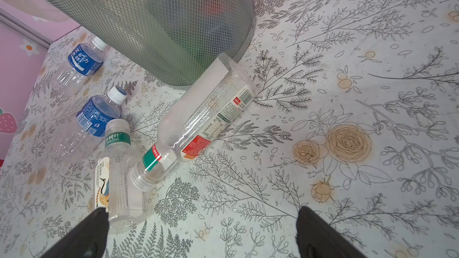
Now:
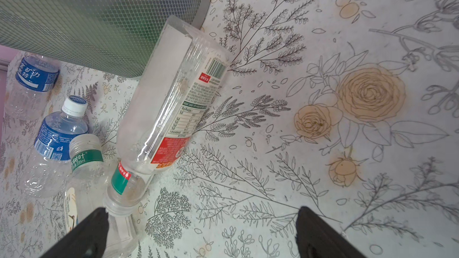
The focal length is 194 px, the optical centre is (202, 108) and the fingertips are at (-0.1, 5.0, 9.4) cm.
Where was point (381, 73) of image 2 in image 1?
[358, 130]
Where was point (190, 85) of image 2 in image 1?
[225, 103]
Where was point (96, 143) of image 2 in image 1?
[127, 129]
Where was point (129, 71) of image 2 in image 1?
[174, 81]
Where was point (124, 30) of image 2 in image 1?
[185, 50]
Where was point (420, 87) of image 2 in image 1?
[381, 146]
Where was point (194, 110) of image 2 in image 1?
[222, 121]
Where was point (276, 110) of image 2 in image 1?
[281, 138]
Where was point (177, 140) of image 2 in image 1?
[204, 140]
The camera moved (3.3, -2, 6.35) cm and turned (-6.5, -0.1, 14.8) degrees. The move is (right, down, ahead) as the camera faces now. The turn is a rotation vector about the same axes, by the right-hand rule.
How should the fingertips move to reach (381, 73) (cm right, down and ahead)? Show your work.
Match in image 1: (358, 130)
Lens distortion: small
With the camera's turn undone = (358, 130) rotated by (6.5, 0.1, -14.8) degrees = (357, 67)
Disparity in x = 357 - 381 = -24 px
Pixels from centre = 357 - 202 = 155 px
Depth = (focal length * move right - pixels from centre * move ahead) / disparity = (194 * 3.3 - 155 * 6.35) / (-24) = (640.2 - 984.25) / (-24) = -344.05 / (-24) = 14.3 cm
Right of the camera = (x - centre x) * depth / focal length = (381 - 202) * 14.3 / 194 = 13.2 cm
Down from the camera = (y - centre y) * depth / focal length = (73 - 108) * 14.3 / 194 = -2.6 cm
Offset = (right, down, depth) - fingertips = (13.2, -2.6, 14.3) - (-0.1, 5.0, 9.4) = (13.3, -7.6, 4.9) cm
Between the fingers? no
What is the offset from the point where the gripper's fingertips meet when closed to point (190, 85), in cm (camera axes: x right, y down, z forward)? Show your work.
Match in image 1: (225, 103)
Lens distortion: small
With the camera's turn undone = (225, 103) rotated by (6.5, 0.1, -14.8) degrees = (221, 75)
Disparity in x = 221 - 190 = 31 px
Pixels from centre = 221 - 202 = 19 px
Depth = (focal length * move right - pixels from centre * move ahead) / disparity = (194 * 3.3 - 19 * 6.35) / 31 = (640.2 - 120.65) / 31 = 519.55 / 31 = 16.8 cm
Right of the camera = (x - centre x) * depth / focal length = (190 - 202) * 16.8 / 194 = -1.0 cm
Down from the camera = (y - centre y) * depth / focal length = (85 - 108) * 16.8 / 194 = -2.0 cm
Offset = (right, down, depth) - fingertips = (-1.0, -2.0, 16.8) - (-0.1, 5.0, 9.4) = (-0.9, -7.0, 7.4) cm
Between the fingers? no
